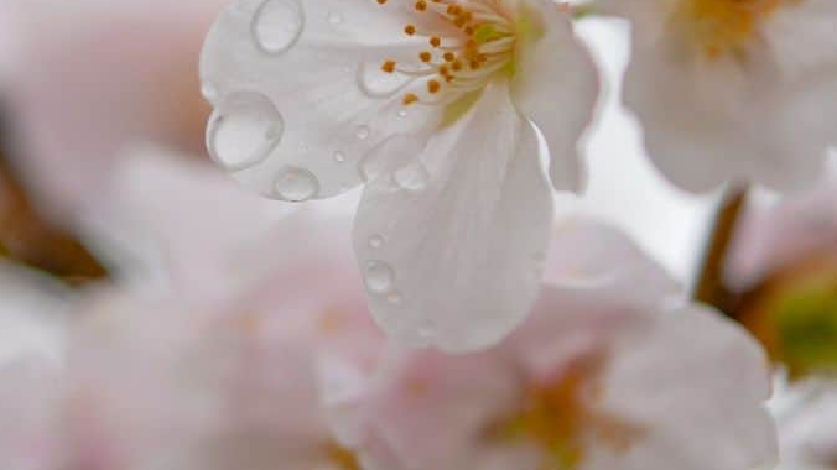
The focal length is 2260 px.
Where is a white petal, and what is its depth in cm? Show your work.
Location: (458, 231)
Edges: (415, 344), (509, 95)
Size in the image = √((509 − 415)² + (344 − 95)²) = 266 px
Actual size ≈ 1.6 cm
Depth = focal length × actual size ÷ size in the image = 2260 × 1.6 ÷ 266 = 13.6 cm
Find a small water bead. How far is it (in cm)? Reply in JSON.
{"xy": [244, 130], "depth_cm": 14.2}
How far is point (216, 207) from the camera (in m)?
0.178
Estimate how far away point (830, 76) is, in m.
0.140
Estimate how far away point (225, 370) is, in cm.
15.8
